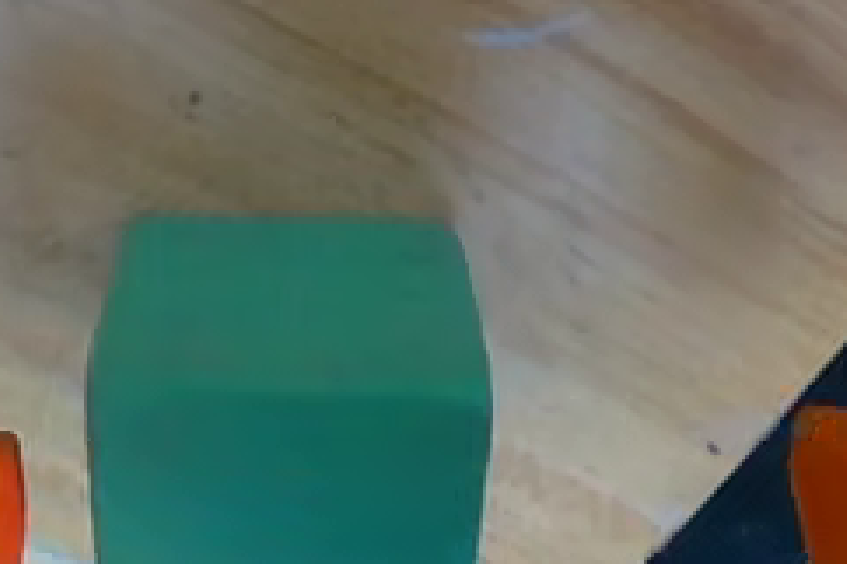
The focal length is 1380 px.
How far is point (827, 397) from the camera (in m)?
0.183
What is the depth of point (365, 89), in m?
0.159
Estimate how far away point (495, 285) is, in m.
0.173
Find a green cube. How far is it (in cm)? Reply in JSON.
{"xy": [288, 369], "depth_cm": 13.7}
